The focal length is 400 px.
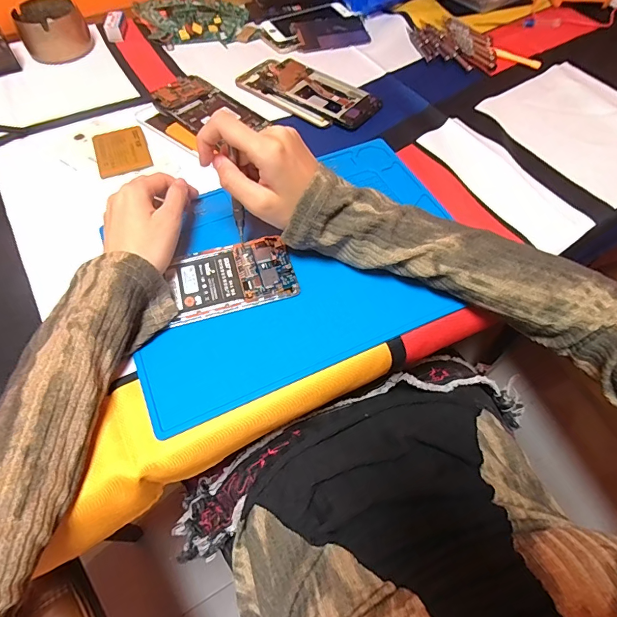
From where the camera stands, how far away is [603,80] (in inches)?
20.97

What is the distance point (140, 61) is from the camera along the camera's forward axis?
0.564m

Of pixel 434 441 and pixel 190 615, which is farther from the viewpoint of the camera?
pixel 190 615

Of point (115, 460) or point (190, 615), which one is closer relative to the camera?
point (115, 460)

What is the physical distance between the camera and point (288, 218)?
0.321 m

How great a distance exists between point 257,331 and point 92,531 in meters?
0.188

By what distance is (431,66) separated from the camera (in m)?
0.553

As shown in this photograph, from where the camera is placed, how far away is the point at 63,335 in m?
0.279

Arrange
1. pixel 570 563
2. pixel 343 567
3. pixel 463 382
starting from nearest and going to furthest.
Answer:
pixel 570 563 < pixel 343 567 < pixel 463 382

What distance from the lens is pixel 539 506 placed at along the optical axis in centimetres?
32.2

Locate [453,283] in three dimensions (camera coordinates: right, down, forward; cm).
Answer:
(11.8, -2.0, 32.9)

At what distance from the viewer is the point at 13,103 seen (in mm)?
511

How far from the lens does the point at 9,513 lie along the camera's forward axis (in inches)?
9.14

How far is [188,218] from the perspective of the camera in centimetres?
40.7

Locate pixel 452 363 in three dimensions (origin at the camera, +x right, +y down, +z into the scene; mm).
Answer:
(176, 67, 494)

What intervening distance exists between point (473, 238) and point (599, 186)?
0.217 meters

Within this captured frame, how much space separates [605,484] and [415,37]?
42.63 inches

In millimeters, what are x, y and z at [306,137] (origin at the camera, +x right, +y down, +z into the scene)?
(-2, -206, 487)

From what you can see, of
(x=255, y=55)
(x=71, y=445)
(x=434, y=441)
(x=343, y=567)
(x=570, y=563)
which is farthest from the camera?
(x=255, y=55)

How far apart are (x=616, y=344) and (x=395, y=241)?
17.8 centimetres

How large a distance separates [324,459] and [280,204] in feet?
0.716

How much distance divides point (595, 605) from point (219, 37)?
727mm

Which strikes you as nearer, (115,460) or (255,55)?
(115,460)
